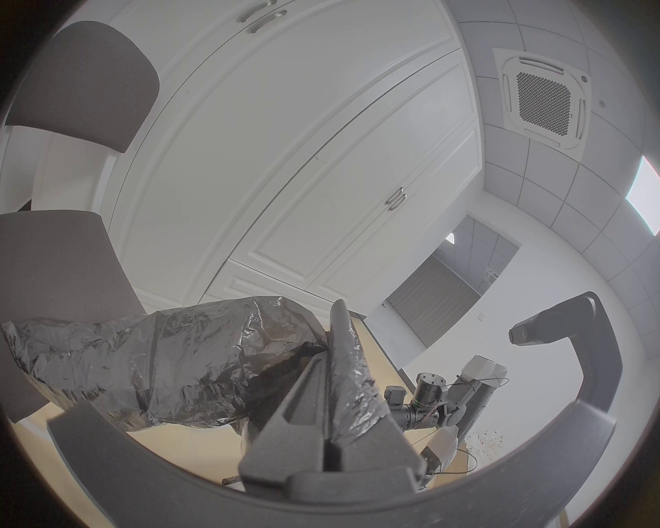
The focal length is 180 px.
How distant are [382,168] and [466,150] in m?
0.638

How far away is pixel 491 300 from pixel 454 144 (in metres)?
2.018

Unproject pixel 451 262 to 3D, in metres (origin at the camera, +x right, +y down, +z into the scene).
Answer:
(3.836, -0.056, 4.864)

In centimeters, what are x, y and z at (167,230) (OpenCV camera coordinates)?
(-48.4, -10.1, 41.3)

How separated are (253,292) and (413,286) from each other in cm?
545.4

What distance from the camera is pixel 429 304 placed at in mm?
5144

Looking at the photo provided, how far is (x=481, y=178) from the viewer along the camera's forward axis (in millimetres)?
1955

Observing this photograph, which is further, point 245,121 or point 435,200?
point 435,200

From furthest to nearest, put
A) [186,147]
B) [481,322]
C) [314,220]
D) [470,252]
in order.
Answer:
[470,252] > [481,322] > [314,220] > [186,147]

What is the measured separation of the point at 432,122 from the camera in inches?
21.73

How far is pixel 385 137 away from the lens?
1.747ft

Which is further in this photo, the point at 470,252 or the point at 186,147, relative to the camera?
the point at 470,252

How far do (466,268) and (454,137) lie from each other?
528.5 cm

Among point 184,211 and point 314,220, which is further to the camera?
point 314,220

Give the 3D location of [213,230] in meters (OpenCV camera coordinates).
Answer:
(-0.359, -0.106, 0.488)

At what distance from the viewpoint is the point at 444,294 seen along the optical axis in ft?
16.238

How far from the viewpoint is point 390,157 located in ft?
1.961

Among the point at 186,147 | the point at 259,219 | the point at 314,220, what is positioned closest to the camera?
the point at 186,147

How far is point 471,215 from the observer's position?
7.270ft

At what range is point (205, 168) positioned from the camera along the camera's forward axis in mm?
376

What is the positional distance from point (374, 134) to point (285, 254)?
54.5 cm

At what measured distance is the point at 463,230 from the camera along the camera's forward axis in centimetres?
357.1

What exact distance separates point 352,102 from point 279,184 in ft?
1.115
